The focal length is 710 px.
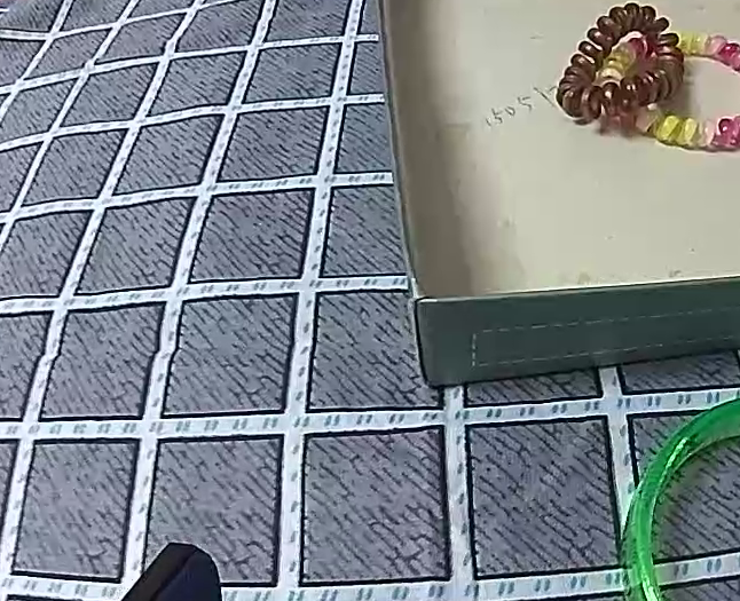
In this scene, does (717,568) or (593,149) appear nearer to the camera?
(717,568)

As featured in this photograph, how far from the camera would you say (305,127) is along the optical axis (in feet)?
0.788

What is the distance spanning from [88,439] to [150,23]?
0.683 ft

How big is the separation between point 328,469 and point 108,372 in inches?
2.75

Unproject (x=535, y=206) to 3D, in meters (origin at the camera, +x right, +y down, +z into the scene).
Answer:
(0.048, -0.028, 0.201)

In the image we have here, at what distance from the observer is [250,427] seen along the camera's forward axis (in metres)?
0.171

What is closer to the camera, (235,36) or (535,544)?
(535,544)

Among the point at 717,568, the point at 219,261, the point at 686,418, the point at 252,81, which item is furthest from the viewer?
the point at 252,81

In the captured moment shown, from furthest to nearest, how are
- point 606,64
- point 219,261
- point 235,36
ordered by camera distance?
1. point 235,36
2. point 606,64
3. point 219,261

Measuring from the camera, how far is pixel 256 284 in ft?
0.649

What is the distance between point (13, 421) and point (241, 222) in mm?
90

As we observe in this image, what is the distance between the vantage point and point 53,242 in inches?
8.63

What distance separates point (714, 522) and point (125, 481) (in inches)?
5.60

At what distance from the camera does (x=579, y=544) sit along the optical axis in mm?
144

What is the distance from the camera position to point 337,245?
0.204 m

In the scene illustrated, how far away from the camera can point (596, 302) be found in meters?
0.146

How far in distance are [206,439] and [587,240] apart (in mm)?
116

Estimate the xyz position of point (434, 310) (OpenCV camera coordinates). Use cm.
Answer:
(1.3, 0.2, 14.6)

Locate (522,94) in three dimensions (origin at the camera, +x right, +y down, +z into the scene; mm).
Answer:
(51, -72, 234)

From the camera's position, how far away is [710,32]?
0.255 meters

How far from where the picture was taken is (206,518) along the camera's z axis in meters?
0.159

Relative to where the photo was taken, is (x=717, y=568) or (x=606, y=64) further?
(x=606, y=64)

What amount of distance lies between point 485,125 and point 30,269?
15.6 cm
